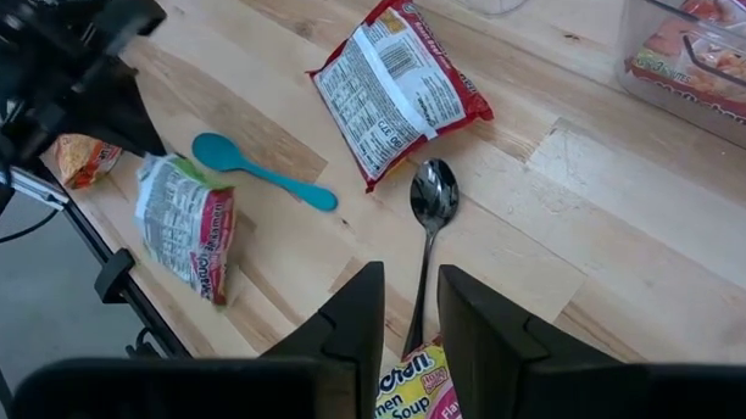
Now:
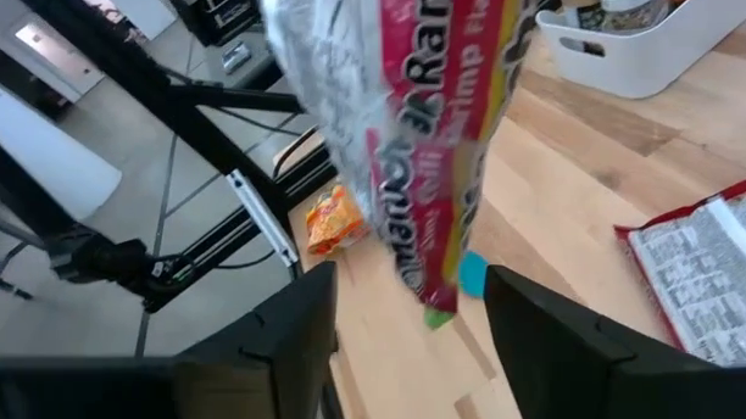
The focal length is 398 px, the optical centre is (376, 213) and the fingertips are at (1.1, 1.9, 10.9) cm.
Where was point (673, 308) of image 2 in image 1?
[344, 126]
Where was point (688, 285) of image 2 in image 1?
[347, 105]
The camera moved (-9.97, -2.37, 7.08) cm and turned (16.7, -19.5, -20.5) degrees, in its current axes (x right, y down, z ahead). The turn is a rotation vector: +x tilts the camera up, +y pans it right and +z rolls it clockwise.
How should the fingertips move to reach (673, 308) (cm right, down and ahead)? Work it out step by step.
In image 1: (344, 126)
Lens distortion: small
Without the rotation = (344, 126) rotated by (-16.7, 19.5, 20.5) degrees = (492, 260)
Shift in x = 492 - 673 = -181 px
Pixels from centre = 492 - 376 = 116 px
Depth = (focal length · move right - pixels from centre · move ahead) / shift = (398 · (-9.97) - 116 · 7.08) / (-181) = (-3968.06 - 821.28) / (-181) = -4789.34 / (-181) = 26.5 cm
Right of the camera ≈ 20.0 cm
Down from the camera ≈ 6.4 cm
Offset = (right, down, depth) - fingertips = (20.0, 6.4, 26.5) - (1.1, 1.9, 10.9) = (18.9, 4.5, 15.6) cm
Would closing now pinch that exact spot? no
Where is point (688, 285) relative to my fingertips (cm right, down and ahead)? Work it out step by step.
In image 1: (347, 105)
Lens distortion: small
Without the rotation = (347, 105) rotated by (-16.7, 19.5, 20.5) degrees = (502, 241)
Shift in x = 502 - 688 = -186 px
Pixels from centre = 502 - 376 = 126 px
Depth = (focal length · move right - pixels from centre · move ahead) / shift = (398 · (-9.97) - 126 · 7.08) / (-186) = (-3968.06 - 892.08) / (-186) = -4860.14 / (-186) = 26.1 cm
Right of the camera ≈ 20.7 cm
Down from the camera ≈ 4.8 cm
Offset = (right, down, depth) - fingertips = (20.7, 4.8, 26.1) - (1.1, 1.9, 10.9) = (19.6, 2.9, 15.2) cm
Would closing now pinch that exact spot? no
